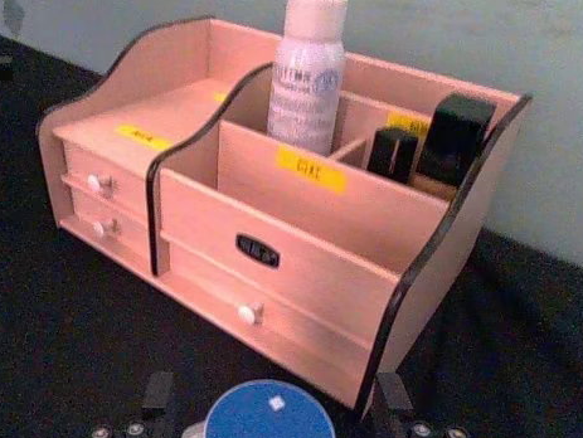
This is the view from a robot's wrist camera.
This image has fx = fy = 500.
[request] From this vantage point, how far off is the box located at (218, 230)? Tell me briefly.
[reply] 29.2 cm.
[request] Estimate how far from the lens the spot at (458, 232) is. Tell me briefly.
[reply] Around 29.0 cm.
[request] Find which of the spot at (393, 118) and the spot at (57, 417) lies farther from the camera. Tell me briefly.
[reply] The spot at (393, 118) is the farther one.
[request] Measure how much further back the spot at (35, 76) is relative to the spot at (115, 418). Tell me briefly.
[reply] By about 41.3 cm.
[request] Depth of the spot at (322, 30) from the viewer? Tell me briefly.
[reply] It's 28.9 cm away.
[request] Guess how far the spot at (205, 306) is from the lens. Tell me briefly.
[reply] I'd say 32.2 cm.
